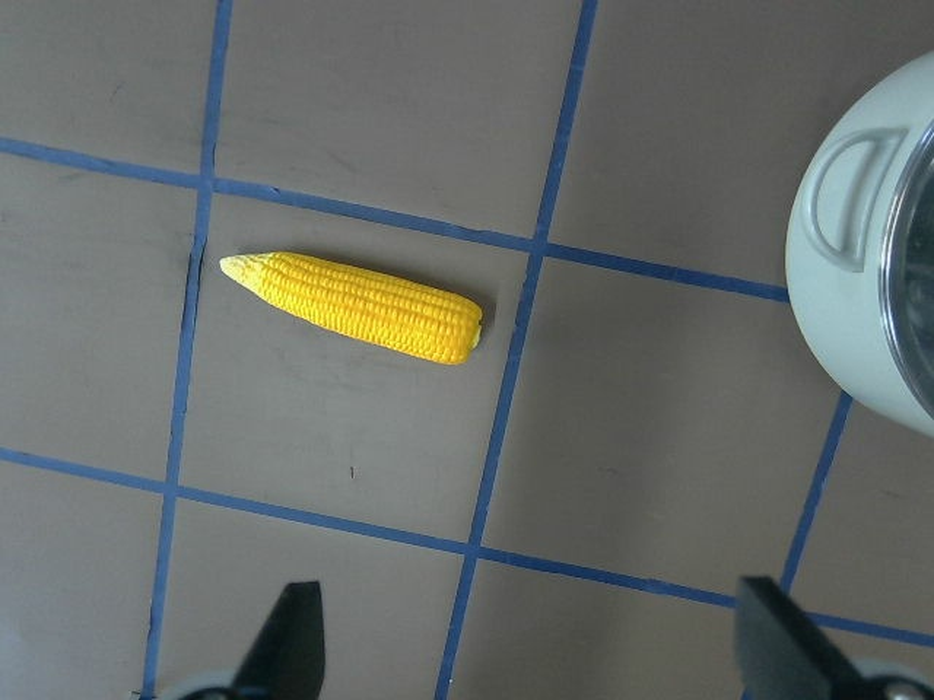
Should the gripper move up or down in the image if it needs to get away from the corn?
down
Compared with the corn, is the pot at <861, 226> on the right or the left in the picture?
right
Down or up in the image: which way moves the gripper away from the pot at <861, 226>?
down
